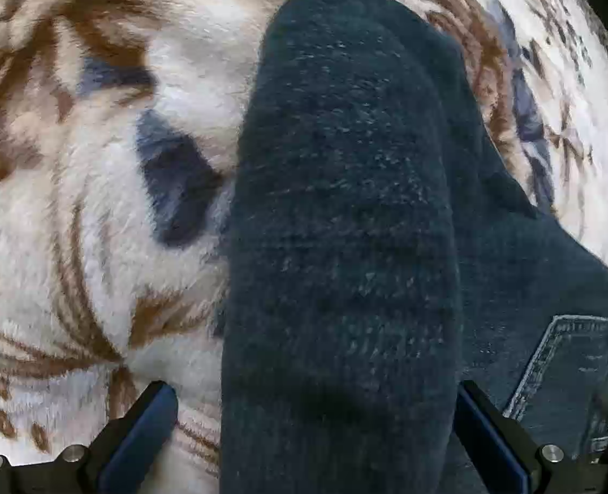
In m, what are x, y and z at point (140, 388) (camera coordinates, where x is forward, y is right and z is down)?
(0.082, -0.048, 0.040)

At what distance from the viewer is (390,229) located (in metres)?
0.076

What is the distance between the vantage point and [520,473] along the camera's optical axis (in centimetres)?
5.3

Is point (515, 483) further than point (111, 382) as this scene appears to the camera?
No

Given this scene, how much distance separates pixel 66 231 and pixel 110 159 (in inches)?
0.91

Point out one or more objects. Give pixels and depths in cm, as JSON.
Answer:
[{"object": "floral blanket", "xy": [38, 220], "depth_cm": 7.0}]

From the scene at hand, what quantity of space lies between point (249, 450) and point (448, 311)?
0.203ft

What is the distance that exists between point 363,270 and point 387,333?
0.052ft

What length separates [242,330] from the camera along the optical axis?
79 millimetres

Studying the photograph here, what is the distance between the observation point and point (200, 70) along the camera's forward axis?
0.285 ft

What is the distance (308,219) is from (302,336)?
0.027 metres

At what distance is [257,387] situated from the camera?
2.96 inches

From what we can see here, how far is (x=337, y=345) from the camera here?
0.072 meters

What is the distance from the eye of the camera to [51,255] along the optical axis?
0.235 feet

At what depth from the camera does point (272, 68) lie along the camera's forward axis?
8.4 cm

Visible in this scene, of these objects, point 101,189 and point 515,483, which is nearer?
point 515,483

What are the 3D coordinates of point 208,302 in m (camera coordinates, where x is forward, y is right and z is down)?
(0.090, -0.027, 0.015)
